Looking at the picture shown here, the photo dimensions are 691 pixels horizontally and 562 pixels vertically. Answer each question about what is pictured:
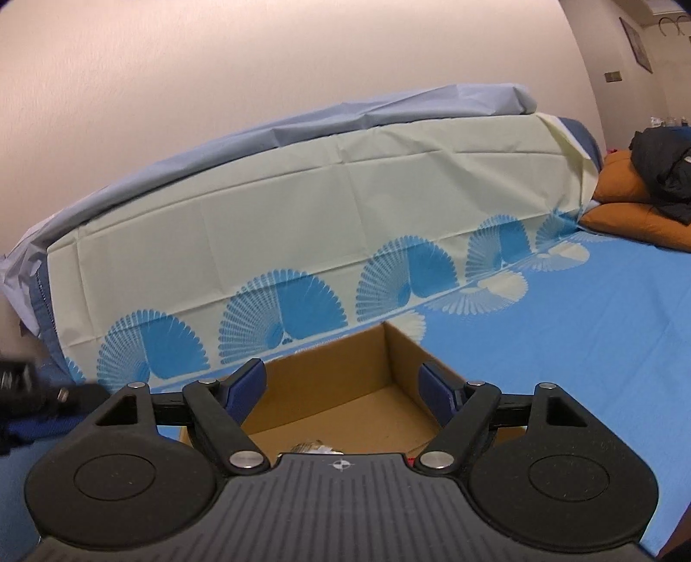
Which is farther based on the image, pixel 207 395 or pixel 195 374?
pixel 195 374

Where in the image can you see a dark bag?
(665, 164)

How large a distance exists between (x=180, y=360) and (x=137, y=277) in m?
0.19

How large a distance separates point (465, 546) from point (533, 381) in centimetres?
45.5

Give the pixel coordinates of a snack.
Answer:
(315,448)

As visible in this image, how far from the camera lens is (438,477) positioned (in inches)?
2.06

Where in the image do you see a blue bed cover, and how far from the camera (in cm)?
(583,324), 46.4 cm

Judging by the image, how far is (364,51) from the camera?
767 millimetres

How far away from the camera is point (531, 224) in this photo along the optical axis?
830mm

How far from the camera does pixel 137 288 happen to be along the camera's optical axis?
0.57 metres

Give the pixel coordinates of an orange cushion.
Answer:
[626, 216]

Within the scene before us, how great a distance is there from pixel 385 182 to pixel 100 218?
2.167ft

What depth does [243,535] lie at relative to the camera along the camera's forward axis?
1.45 inches

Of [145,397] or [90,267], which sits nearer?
[145,397]

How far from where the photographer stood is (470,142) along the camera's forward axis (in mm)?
777

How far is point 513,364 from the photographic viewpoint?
0.44 m

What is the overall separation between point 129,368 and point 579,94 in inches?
84.37

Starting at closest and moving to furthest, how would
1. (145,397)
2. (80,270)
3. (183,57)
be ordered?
(145,397), (80,270), (183,57)

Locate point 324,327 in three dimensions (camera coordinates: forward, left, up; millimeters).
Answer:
(687, 39, -80)

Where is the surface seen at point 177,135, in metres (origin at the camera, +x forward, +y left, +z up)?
(0.670, 0.417, 0.389)

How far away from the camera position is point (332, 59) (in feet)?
2.45
